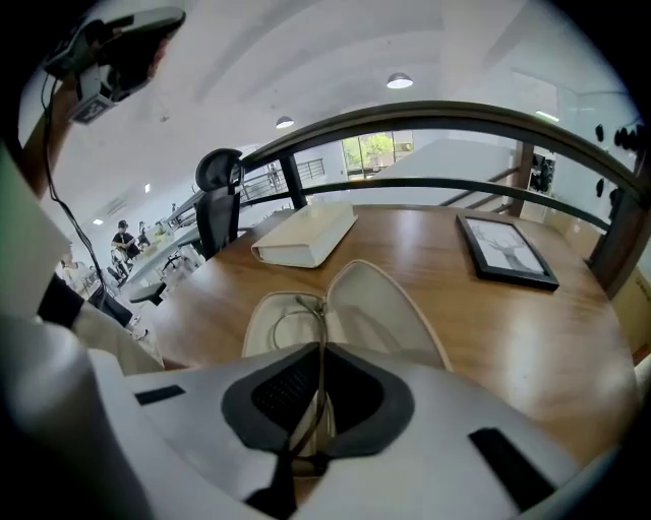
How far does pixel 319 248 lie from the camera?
0.26 m

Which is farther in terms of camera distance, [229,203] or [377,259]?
[229,203]

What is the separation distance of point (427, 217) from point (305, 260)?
30.1cm

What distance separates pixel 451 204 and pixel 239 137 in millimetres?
6222

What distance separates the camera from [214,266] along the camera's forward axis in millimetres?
368

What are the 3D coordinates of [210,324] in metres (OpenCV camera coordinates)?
(-0.193, 0.101, 0.209)

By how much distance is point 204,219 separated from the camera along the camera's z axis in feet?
1.40

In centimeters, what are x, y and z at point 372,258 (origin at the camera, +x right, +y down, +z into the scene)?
(7.8, -0.9, 24.9)

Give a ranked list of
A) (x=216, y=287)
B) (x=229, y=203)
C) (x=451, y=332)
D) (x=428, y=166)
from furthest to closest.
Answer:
(x=428, y=166) > (x=229, y=203) > (x=216, y=287) > (x=451, y=332)

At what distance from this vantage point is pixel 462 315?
13.6cm

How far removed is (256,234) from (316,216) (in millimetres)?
253

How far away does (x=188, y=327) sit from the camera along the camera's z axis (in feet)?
0.69

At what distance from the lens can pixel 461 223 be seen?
26.3 centimetres

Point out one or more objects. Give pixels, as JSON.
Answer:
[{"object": "beige glasses case", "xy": [378, 300]}]

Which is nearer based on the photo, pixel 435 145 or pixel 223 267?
pixel 223 267

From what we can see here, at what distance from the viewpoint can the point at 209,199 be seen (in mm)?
417

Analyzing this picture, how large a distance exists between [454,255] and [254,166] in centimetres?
82.5

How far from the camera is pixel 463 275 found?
17.6 cm
